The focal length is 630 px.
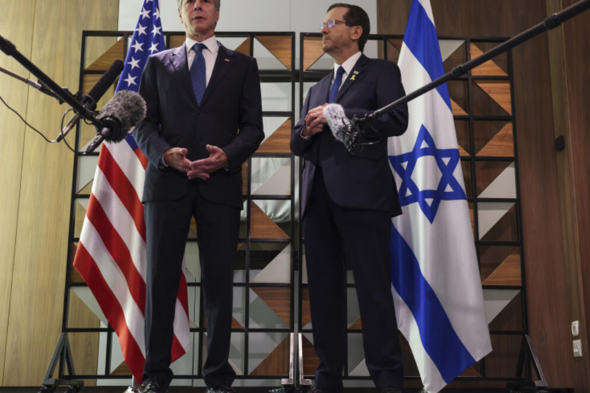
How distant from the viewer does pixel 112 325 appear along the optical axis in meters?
2.91

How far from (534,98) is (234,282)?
1996 mm

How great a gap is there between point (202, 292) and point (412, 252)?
1.06 metres

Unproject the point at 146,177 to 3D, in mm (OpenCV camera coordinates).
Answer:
(-564, -71, 2419)

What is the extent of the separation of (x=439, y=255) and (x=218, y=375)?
46.8 inches

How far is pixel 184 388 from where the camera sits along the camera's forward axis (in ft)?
10.9

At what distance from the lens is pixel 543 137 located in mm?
3586

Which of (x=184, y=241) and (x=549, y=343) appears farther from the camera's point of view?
(x=549, y=343)

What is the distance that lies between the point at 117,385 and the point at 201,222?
1.43 metres

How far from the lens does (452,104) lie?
3.49 metres

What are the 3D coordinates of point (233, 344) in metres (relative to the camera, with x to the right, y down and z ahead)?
(-0.33, 0.78, 3.36)

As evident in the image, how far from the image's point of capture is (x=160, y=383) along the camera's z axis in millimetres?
2197

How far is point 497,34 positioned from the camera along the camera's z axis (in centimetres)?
372

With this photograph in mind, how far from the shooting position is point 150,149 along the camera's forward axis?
2379mm

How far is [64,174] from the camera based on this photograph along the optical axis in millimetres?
3622

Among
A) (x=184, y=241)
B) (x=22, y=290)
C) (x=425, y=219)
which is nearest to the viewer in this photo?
(x=184, y=241)

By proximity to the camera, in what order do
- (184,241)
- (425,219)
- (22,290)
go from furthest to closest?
(22,290)
(425,219)
(184,241)

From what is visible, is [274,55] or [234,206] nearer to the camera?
[234,206]

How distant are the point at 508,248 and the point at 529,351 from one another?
606mm

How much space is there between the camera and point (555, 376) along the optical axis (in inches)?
130

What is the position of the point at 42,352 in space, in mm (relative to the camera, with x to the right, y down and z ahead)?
(-1358, 840, 3434)

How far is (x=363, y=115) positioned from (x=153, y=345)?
110 centimetres
